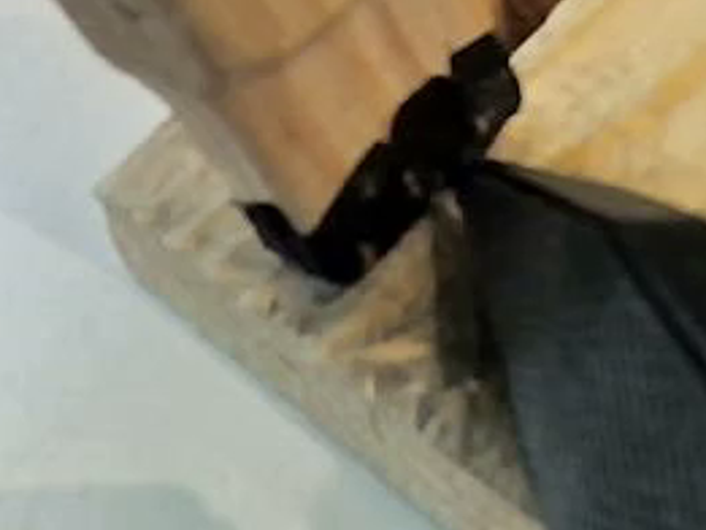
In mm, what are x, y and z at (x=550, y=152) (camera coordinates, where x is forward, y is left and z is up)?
(107, -24, 14)

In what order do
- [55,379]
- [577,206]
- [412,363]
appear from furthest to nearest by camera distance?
[55,379] > [412,363] > [577,206]

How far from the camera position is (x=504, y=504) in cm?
9.6

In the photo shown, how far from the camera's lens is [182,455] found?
122 mm

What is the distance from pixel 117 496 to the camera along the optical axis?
119 millimetres

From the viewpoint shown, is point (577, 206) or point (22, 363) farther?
point (22, 363)

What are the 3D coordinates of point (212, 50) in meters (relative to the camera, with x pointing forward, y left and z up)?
(0.072, 0.013, 0.020)

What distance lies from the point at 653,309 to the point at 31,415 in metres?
0.092

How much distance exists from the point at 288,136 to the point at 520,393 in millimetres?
34

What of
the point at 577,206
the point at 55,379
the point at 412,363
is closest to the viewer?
the point at 577,206

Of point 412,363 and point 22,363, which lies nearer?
point 412,363

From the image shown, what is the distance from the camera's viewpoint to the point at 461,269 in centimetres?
10.4

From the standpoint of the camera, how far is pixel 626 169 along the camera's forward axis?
0.345ft

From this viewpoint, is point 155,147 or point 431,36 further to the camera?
point 155,147

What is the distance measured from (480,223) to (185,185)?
43mm

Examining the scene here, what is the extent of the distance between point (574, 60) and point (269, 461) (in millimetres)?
69

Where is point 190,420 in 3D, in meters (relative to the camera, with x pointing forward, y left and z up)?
(0.124, 0.024, -0.023)

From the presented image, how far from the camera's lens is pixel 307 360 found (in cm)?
10.6

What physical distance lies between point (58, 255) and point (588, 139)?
0.276 ft

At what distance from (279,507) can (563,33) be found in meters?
0.075

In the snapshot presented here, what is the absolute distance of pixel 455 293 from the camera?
10.3 centimetres

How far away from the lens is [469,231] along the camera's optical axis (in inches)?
3.88

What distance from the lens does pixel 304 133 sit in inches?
3.39
